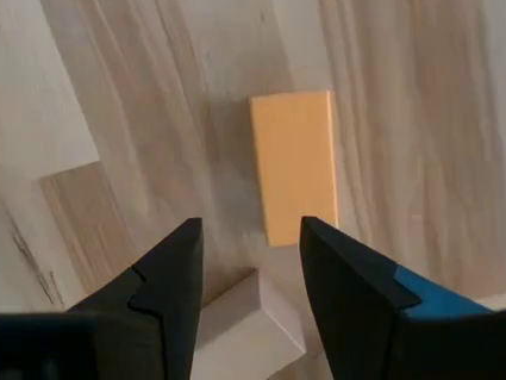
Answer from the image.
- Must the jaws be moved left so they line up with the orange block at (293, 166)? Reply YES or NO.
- NO
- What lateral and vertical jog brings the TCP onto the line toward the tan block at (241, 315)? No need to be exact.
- left by 0cm and down by 6cm
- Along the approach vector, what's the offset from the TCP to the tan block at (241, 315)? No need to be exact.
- 3cm
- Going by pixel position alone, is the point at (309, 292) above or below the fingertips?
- below
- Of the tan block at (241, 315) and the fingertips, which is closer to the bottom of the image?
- the tan block at (241, 315)
